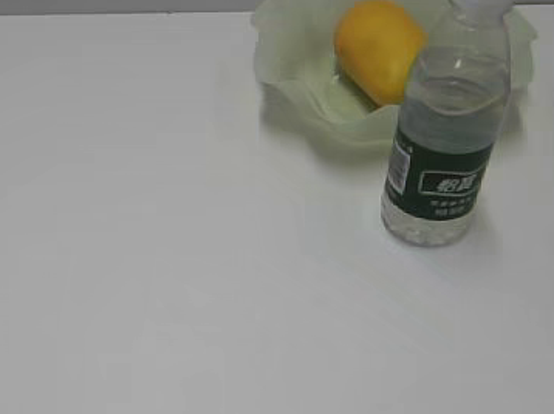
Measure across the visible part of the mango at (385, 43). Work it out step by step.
Actual span ≈ 6.6 cm
Opposite edges: (350, 79), (412, 17)
Apparent span = √((412 − 350)² + (79 − 17)²) = 88 px
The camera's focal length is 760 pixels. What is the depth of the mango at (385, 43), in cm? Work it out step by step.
Depth = focal length × actual span / apparent span = 760 × 6.6 / 88 = 57.0 cm
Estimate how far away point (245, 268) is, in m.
0.47
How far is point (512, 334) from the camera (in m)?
0.44
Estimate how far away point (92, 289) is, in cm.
45.7
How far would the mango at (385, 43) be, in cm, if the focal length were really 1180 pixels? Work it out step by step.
Depth = focal length × actual span / apparent span = 1180 × 6.6 / 88 = 88.5 cm
